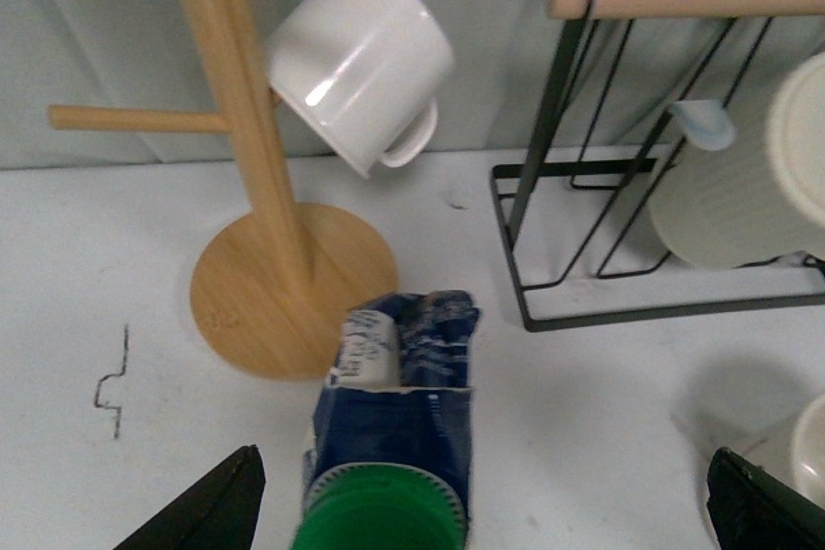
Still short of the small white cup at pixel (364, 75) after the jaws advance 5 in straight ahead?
yes
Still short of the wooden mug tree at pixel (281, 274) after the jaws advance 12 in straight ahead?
no
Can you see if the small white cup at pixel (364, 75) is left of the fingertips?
yes
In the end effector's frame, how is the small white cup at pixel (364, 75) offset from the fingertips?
left: 1.3 in, up: 2.0 in, forward: 6.4 in
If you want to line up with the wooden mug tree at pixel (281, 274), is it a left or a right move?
left
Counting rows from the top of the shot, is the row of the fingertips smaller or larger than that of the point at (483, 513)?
smaller
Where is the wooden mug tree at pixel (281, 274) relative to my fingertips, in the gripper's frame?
left: 3.5 in, down: 2.1 in, forward: 8.1 in
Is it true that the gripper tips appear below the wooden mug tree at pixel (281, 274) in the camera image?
yes
